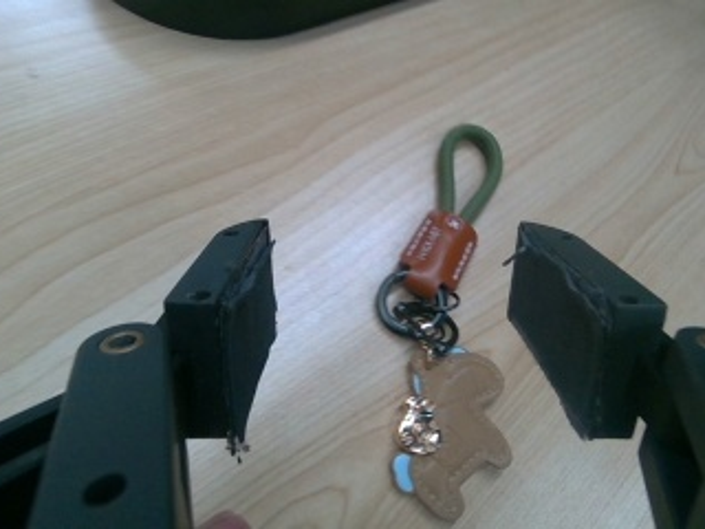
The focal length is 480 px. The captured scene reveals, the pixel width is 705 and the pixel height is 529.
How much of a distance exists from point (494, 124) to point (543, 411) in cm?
15.0

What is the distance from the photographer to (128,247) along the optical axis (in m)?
0.177

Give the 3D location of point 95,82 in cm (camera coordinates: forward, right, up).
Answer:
(20.9, -11.1, 7.9)

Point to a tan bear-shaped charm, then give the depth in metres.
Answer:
(454, 428), 0.165 metres

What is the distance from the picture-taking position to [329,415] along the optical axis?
0.164m

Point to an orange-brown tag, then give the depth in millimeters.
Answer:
(437, 252), 191 millimeters

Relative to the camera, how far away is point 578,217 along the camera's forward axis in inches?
9.23

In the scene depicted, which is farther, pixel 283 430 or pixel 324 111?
pixel 324 111

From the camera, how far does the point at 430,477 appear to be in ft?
0.515

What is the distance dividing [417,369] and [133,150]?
143 millimetres

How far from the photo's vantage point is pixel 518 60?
0.941 feet

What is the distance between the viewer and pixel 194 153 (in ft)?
0.666

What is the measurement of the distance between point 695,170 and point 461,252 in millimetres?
182

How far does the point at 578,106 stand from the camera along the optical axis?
27.8 centimetres

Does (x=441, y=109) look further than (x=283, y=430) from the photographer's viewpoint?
Yes

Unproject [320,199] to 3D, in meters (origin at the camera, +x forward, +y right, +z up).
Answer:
(0.206, -0.014, 0.028)

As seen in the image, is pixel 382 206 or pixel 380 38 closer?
pixel 382 206

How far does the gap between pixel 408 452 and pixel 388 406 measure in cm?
1.7

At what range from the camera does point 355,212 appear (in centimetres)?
20.7
